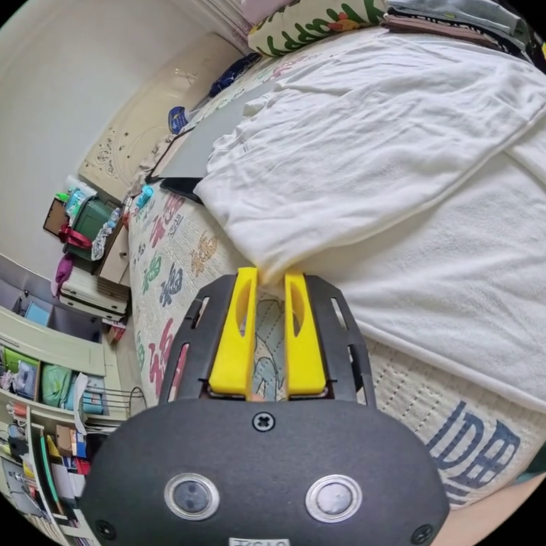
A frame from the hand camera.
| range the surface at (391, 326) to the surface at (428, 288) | 57 millimetres |
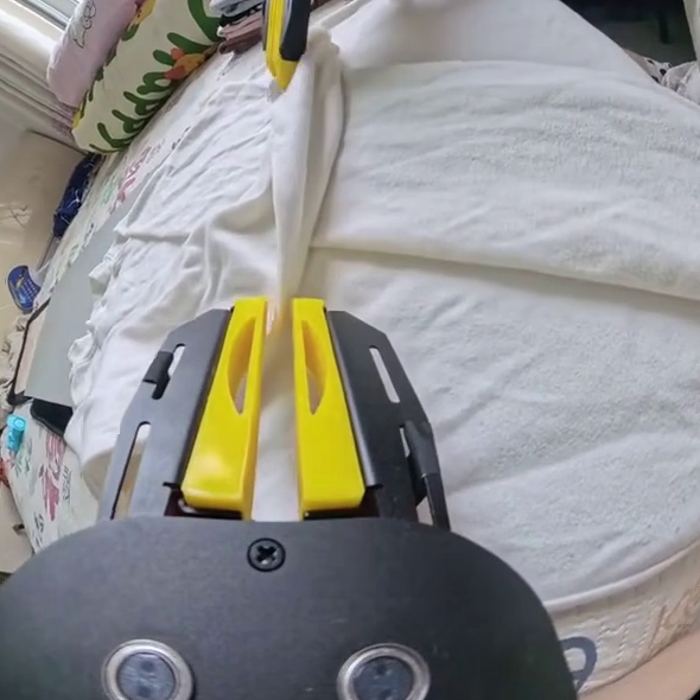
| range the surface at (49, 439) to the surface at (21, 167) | 3119 millimetres |
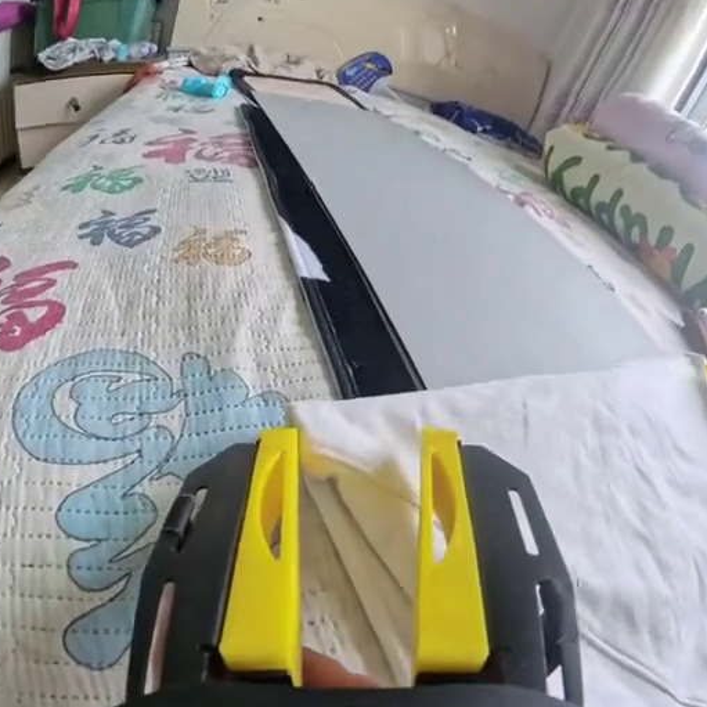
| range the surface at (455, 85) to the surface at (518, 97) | 630 millimetres |
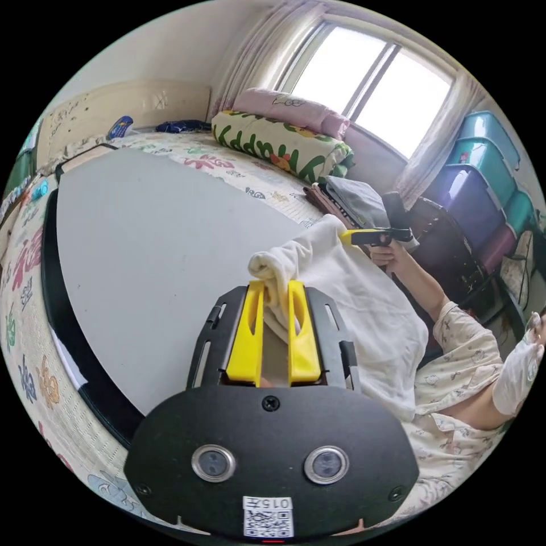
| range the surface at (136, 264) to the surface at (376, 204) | 1123 millimetres |
